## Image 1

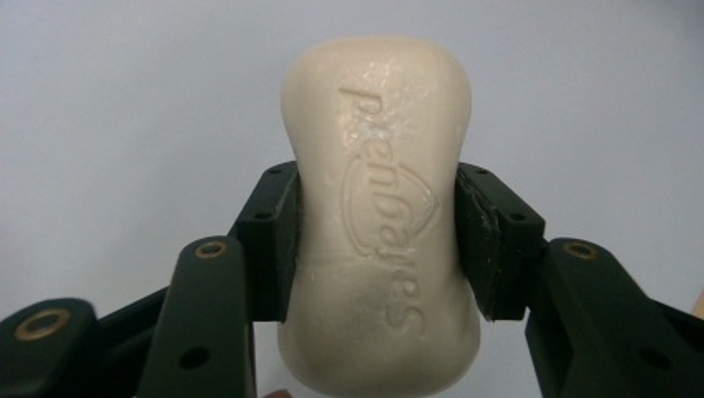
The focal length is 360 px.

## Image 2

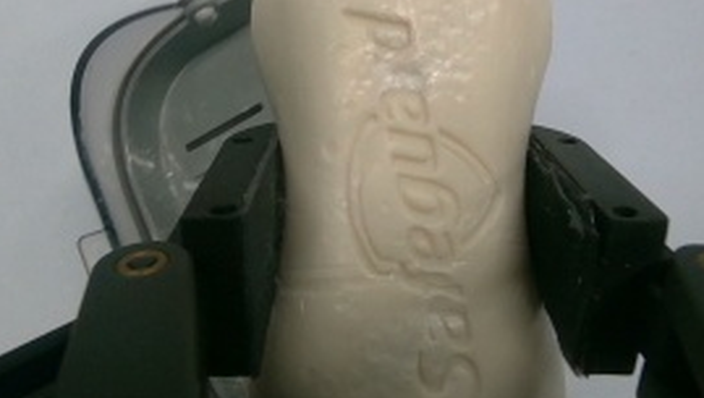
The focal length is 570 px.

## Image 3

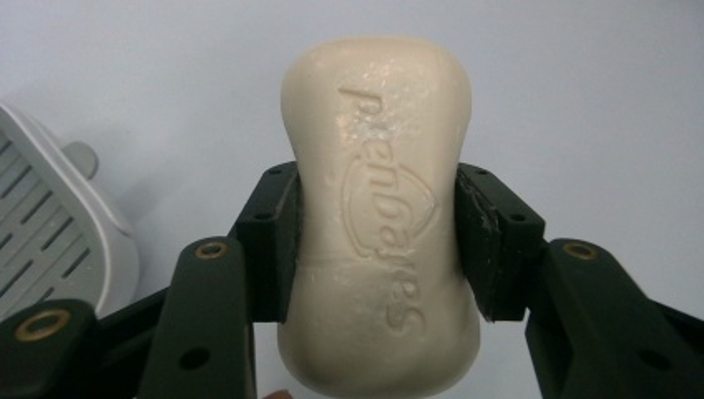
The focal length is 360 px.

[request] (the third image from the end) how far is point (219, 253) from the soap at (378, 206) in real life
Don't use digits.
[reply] Four centimetres.
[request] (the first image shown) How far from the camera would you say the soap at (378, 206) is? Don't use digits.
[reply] Nine centimetres.
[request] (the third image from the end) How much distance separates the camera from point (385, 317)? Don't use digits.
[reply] Eight centimetres.
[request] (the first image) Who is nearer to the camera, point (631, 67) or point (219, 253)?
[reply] Point (219, 253).
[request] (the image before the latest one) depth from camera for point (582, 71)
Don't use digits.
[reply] Nineteen centimetres.
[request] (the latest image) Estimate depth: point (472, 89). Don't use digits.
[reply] Twenty-three centimetres.
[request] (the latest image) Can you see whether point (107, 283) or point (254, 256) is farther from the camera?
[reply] Point (107, 283).
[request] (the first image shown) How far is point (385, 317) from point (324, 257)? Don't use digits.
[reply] Two centimetres.
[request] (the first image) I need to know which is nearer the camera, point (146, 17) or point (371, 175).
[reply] Point (371, 175).
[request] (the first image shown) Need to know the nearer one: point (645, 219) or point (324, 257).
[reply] Point (324, 257).
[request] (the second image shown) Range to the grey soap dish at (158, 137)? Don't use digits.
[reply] Sixteen centimetres.
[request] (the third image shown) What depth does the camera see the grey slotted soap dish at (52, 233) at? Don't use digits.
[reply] Sixteen centimetres.
